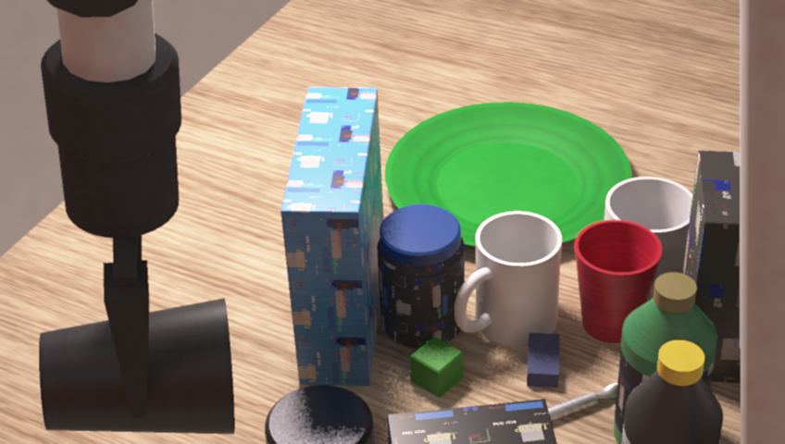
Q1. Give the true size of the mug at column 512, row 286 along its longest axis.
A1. about 113 millimetres

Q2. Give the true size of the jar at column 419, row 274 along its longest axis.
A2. about 121 millimetres

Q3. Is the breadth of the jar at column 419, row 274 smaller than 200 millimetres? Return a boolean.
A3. true

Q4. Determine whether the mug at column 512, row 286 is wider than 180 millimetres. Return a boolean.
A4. false

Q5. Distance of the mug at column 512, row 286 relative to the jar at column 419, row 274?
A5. about 79 millimetres

